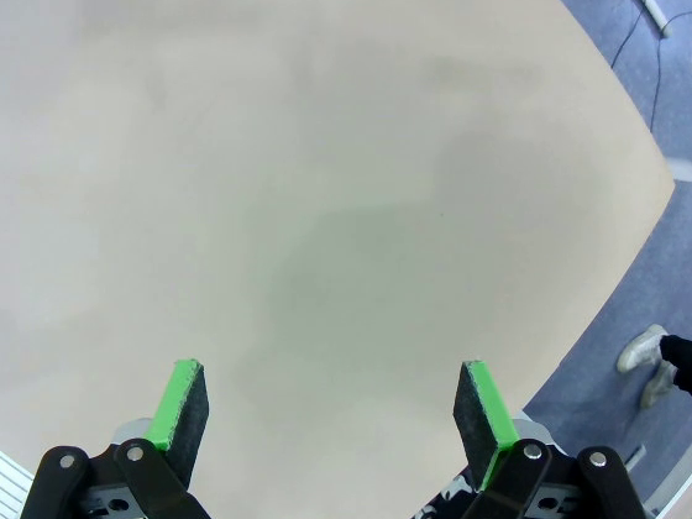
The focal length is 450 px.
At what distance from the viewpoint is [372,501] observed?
36.2 cm

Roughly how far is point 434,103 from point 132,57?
0.21 metres

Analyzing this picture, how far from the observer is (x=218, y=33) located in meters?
0.25

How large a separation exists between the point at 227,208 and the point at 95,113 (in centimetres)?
11.1

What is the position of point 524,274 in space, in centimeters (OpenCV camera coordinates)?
(14.4, 1.2, 34.0)

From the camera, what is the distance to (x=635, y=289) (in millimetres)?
1469

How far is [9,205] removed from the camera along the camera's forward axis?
0.24 metres

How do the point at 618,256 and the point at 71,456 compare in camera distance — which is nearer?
the point at 71,456

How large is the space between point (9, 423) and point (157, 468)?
0.32 m

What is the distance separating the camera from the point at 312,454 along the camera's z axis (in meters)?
0.34

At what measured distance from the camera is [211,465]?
319 mm

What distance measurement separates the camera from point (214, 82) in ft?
0.85

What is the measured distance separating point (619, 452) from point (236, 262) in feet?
7.13

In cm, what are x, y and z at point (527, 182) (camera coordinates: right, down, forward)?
(14.1, -6.0, 32.3)

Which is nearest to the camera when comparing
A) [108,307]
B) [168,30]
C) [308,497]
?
[168,30]

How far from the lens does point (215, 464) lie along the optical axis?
1.050ft

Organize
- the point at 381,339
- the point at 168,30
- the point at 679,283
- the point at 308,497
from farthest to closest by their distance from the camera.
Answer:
the point at 679,283, the point at 308,497, the point at 381,339, the point at 168,30

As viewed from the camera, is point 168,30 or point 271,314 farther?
point 271,314

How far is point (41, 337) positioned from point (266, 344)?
17.0cm

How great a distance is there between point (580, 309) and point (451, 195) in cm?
17.1

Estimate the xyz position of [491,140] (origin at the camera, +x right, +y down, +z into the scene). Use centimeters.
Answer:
(10.7, -8.8, 30.9)

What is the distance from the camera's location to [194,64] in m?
0.26

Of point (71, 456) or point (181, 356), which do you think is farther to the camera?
point (181, 356)
